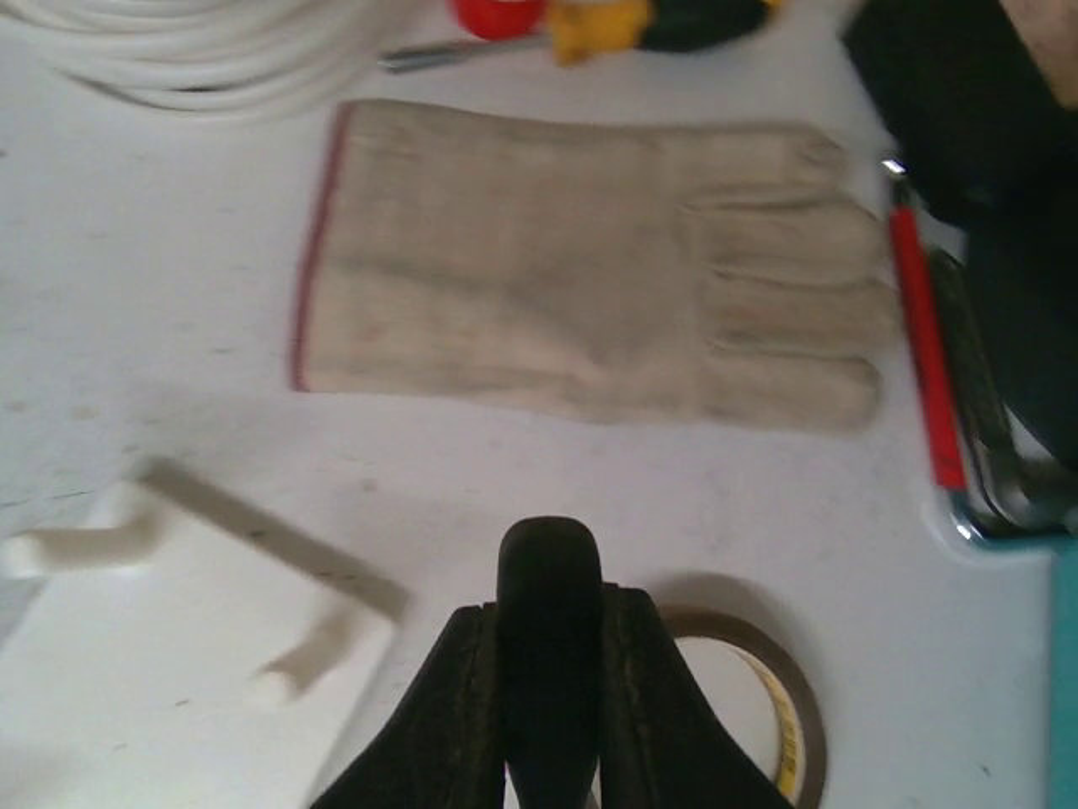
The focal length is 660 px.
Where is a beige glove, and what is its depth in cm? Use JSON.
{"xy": [590, 268], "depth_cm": 26.7}
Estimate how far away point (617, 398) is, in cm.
25.8
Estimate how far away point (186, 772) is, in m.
0.228
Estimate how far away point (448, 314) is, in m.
0.262
